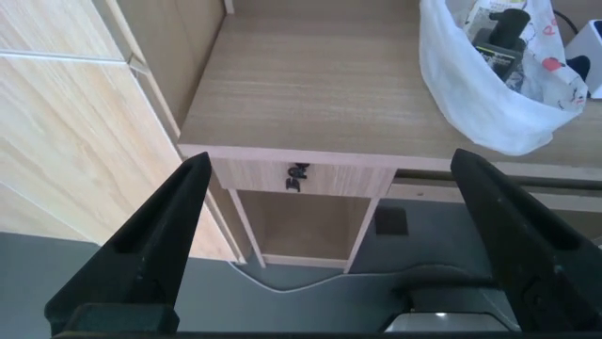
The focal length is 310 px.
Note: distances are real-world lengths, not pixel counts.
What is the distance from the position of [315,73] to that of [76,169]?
0.471 metres

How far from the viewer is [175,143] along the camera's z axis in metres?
0.482

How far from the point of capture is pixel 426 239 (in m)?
1.089

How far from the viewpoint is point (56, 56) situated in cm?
35.6

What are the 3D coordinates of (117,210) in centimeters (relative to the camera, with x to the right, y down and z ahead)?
(-41.6, 7.6, 72.4)

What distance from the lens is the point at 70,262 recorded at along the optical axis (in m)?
1.070

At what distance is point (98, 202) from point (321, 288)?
672 millimetres

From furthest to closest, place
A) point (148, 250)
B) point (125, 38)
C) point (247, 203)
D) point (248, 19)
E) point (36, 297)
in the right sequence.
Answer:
1. point (36, 297)
2. point (247, 203)
3. point (248, 19)
4. point (125, 38)
5. point (148, 250)

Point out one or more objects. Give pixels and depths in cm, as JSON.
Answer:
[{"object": "bag", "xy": [498, 104], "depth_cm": 35.0}]

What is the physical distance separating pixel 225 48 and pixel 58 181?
0.434m

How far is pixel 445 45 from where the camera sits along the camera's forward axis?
0.400 metres

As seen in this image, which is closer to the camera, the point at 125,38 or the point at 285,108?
the point at 125,38

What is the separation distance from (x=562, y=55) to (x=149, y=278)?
60.9 centimetres

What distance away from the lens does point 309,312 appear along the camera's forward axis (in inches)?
38.18

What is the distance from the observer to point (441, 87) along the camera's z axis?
16.79 inches

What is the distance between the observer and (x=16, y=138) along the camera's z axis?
0.514 metres

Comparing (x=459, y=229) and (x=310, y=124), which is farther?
(x=459, y=229)

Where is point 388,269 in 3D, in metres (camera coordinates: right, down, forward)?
(0.298, 0.304, 1.035)
